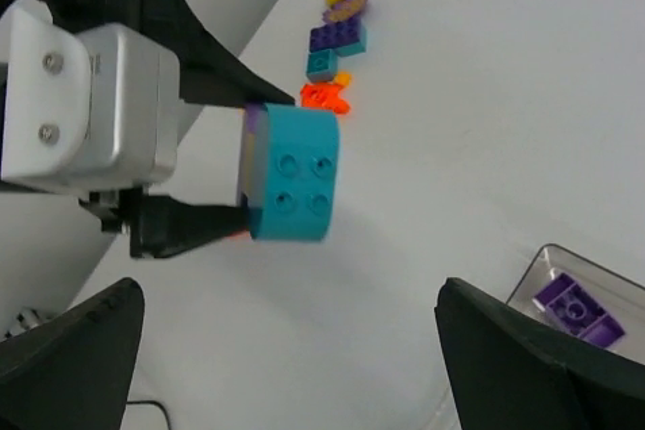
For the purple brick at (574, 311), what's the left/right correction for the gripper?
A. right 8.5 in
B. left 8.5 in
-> A.
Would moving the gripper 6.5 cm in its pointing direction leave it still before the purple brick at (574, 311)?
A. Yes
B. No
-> A.
